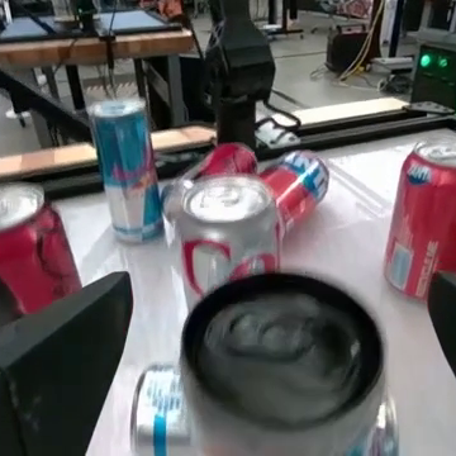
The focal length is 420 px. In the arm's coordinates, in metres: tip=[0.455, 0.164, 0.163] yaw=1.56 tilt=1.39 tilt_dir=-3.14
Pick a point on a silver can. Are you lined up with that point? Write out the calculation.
Silver can: pixel (283, 361)
Where the gripper would land if lowered vertically: (285, 337)
Gap right in the picture ≈ -0.002 m
Gap up in the picture ≈ -0.007 m
Picture right, in the arm's axes = (cos(yaw), sin(yaw)) = (cos(1.56), sin(1.56)) = (0.011, 1.000)
Picture up, in the arm's axes = (-sin(yaw), cos(yaw)) = (-1.000, 0.011)
Move = gap right · picture right + gap up · picture up = -0.002 · (0.011, 1.000) + (-0.007) · (-1.000, 0.011) = (0.007, -0.002) m
Target = tip + move = (0.455, 0.164) + (0.007, -0.002) = (0.462, 0.162) m
Length of the move = √(0.007² + (-0.002)²) = 0.007 m
Lined up (within 0.02 m)? 0.007 < 0.02, so yes
